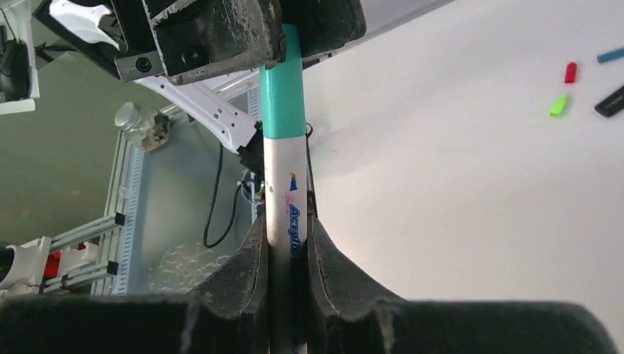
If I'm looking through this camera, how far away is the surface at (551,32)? 606 millimetres
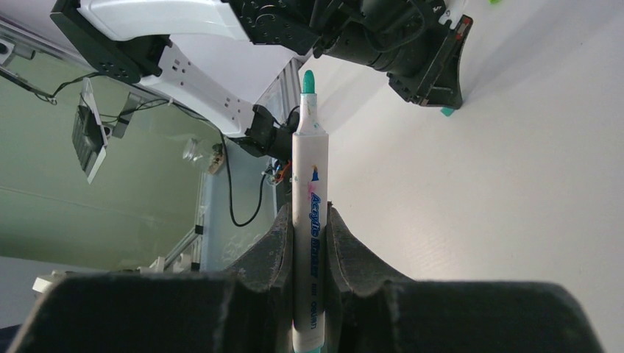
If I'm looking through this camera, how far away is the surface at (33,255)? 1731 millimetres
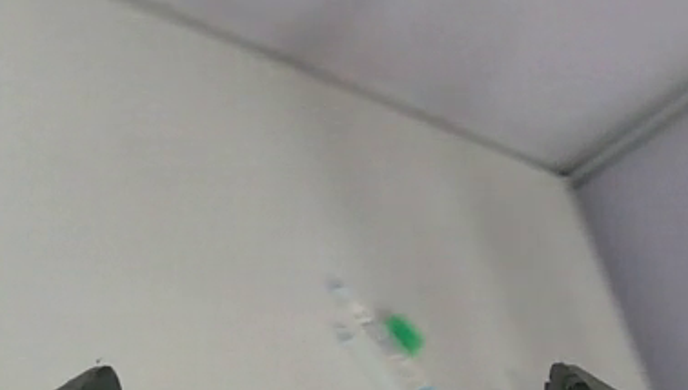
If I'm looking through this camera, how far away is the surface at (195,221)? 543 millimetres
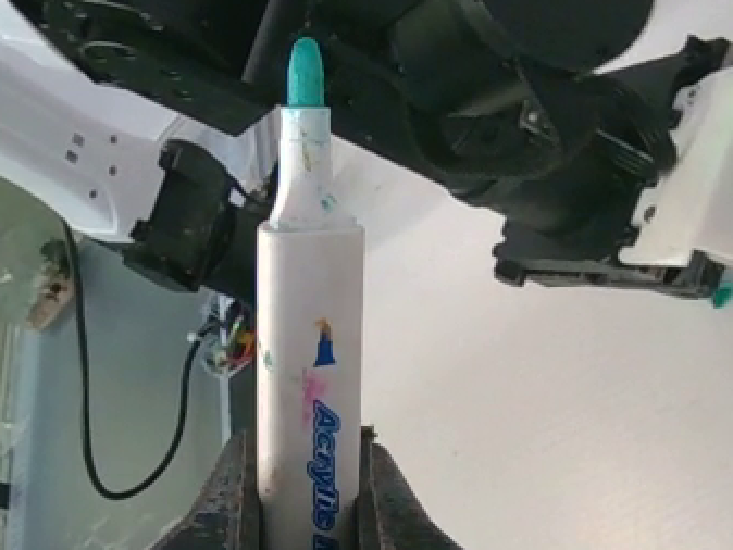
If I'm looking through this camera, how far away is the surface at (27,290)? 1009 millimetres
